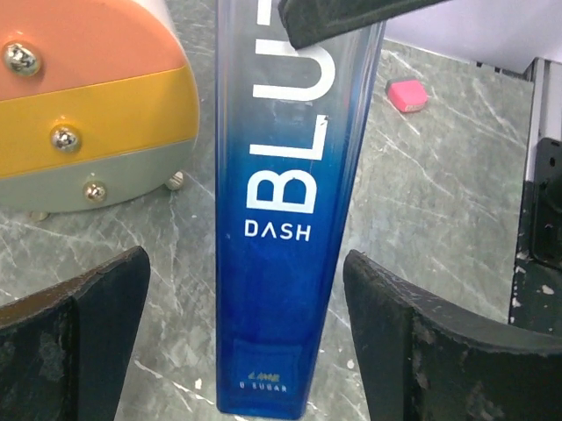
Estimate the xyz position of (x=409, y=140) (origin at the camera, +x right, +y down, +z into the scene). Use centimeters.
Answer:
(17.1, -9.3, 51.6)

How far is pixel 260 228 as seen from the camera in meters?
0.166

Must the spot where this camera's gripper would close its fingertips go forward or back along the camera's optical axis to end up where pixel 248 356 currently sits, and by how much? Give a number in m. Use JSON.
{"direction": "forward", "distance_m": 0.046}

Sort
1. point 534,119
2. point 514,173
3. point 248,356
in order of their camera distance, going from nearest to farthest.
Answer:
point 248,356
point 514,173
point 534,119

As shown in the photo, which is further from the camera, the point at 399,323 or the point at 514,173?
the point at 514,173

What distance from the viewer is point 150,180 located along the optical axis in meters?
0.395

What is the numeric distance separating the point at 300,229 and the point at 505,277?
35.1 centimetres

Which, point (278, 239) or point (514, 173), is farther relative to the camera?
point (514, 173)

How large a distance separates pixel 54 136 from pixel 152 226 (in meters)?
0.149

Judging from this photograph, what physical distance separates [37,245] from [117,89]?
0.214 m

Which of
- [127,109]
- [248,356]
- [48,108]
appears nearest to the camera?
[248,356]

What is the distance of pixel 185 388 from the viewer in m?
0.335

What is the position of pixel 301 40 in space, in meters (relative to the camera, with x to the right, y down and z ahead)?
(0.007, -0.056, 0.125)

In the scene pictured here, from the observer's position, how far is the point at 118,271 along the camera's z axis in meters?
0.116

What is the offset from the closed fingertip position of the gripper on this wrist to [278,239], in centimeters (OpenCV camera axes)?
(1.3, -0.6, 1.9)

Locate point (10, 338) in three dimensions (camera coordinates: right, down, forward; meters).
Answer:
(-0.049, 0.023, 0.065)

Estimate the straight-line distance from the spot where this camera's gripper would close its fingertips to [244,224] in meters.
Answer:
0.021

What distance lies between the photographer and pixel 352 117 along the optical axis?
0.472 feet

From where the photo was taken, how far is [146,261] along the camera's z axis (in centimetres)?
14.4

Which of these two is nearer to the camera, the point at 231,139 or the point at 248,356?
the point at 231,139

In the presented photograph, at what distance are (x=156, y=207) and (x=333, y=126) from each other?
13.06 inches

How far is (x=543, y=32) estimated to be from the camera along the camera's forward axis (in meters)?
0.601

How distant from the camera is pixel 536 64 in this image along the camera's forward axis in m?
0.626

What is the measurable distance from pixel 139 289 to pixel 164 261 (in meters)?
0.273

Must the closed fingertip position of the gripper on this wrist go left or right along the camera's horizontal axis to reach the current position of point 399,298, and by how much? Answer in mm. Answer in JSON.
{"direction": "right", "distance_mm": 44}

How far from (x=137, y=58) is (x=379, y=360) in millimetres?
272

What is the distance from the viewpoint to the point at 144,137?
34.3 centimetres
